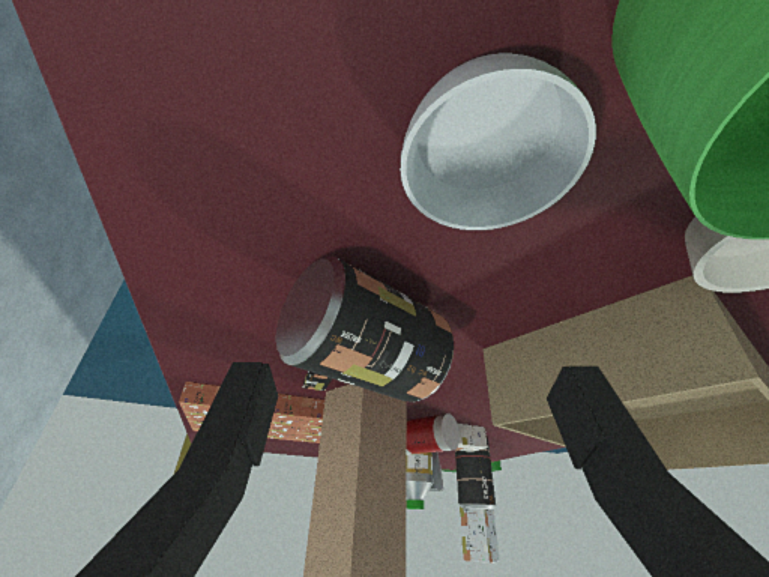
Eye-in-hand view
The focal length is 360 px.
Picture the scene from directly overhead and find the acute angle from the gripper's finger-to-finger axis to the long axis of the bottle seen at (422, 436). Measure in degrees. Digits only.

41

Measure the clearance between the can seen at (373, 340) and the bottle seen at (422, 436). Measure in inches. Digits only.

11.3

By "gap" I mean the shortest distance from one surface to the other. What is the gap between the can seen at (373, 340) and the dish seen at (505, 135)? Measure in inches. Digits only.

2.6

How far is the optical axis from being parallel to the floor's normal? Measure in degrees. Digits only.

57

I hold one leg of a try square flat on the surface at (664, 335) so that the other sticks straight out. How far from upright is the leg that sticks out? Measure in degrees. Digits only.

90

